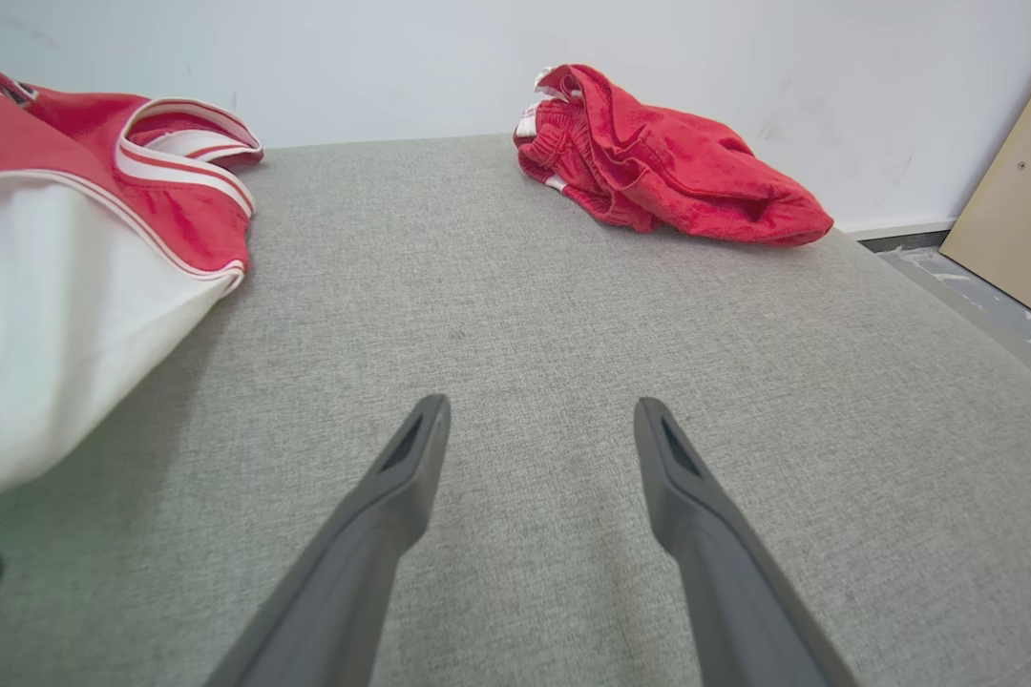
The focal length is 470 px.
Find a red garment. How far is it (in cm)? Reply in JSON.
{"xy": [648, 163], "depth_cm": 24.8}
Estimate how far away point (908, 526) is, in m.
0.16
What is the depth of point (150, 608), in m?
0.12
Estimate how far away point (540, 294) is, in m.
0.22
